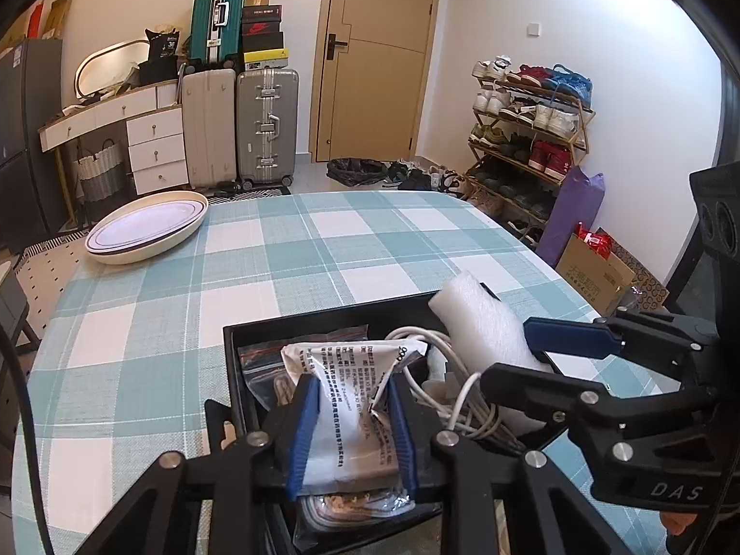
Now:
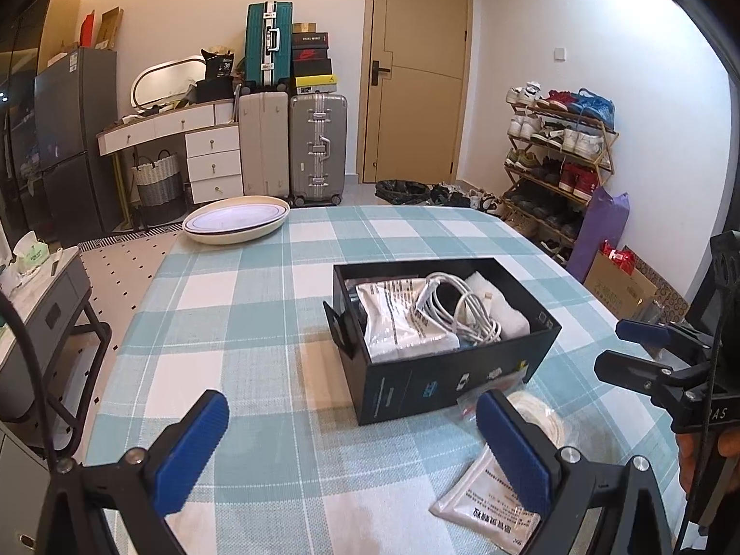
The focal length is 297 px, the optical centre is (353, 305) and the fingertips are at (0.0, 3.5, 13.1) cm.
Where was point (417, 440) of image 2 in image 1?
out of view
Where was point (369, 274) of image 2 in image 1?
[286, 334]
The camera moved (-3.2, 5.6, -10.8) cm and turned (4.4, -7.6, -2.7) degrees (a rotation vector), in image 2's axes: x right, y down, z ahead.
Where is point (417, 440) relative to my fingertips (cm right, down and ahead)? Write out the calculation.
In image 1: out of view, so can't triangulate
Depth ≈ 20.8 cm
Right of the camera ≈ 5.0 cm
Down from the camera ≈ 10.3 cm
Offset = (right, down, depth) − fingertips = (5.0, 10.3, 20.8) − (0.0, 3.5, 13.1) = (5.0, 6.8, 7.7) cm
If I closed now, would that point be between the fingertips? no
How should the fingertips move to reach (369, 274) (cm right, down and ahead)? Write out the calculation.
In image 1: (286, 334)
Lens distortion: small
With the camera's turn undone = (286, 334) rotated by (-4.4, 7.6, 2.7) degrees = (324, 354)
Disparity in y = 354 − 274 = 80 px
Pixels from centre = 354 − 305 = 49 px
Depth = (focal length × move down − pixels from centre × move ahead) ÷ disparity = (297 × 5.6 − 49 × (-10.8)) ÷ 80 = (1663.2 − (-529.2)) ÷ 80 = 2192.4 ÷ 80 = 27.4 cm
Right of the camera = (x − centre x) × depth ÷ focal length = (369 − 353) × 27.4 ÷ 297 = 1.5 cm
Down from the camera = (y − centre y) × depth ÷ focal length = (274 − 305) × 27.4 ÷ 297 = -2.9 cm
Offset = (right, down, depth) − fingertips = (1.5, -2.9, 27.4) − (0.0, 3.5, 13.1) = (1.5, -6.4, 14.3) cm
If I closed now, would that point be between the fingertips? no
